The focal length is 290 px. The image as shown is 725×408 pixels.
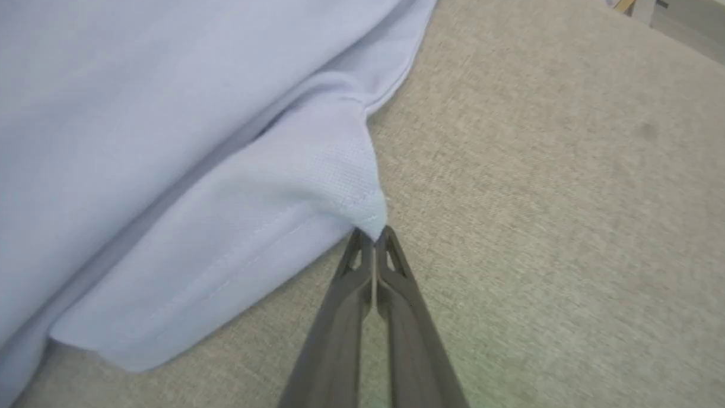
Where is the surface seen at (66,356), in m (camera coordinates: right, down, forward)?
(-0.111, 0.057, 0.103)

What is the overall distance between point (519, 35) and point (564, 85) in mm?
36

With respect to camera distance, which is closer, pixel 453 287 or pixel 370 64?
pixel 453 287

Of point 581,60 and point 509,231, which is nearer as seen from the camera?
point 509,231

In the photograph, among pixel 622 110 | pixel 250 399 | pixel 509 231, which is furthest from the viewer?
pixel 622 110

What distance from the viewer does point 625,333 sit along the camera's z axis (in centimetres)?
10.7

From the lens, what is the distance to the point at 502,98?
0.445ft

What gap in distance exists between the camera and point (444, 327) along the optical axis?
10.6 centimetres

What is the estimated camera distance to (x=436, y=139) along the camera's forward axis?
0.128m

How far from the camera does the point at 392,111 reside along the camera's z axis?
0.131 meters

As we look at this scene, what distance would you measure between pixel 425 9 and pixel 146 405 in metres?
0.209

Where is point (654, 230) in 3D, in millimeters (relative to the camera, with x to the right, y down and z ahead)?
(125, 11, 120)

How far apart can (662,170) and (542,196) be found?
0.064 meters

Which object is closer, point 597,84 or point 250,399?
point 250,399

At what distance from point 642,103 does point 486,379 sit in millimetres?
153

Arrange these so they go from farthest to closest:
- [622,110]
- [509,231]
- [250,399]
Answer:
[622,110] → [509,231] → [250,399]

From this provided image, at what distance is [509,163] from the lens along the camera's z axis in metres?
0.125

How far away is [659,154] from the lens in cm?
13.1

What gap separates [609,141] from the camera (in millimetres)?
131

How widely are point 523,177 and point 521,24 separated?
0.297 feet

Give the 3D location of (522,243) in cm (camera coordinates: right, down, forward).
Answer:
(6.4, 1.6, 11.5)

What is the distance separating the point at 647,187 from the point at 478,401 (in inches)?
4.65

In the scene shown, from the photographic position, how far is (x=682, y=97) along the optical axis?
144 mm
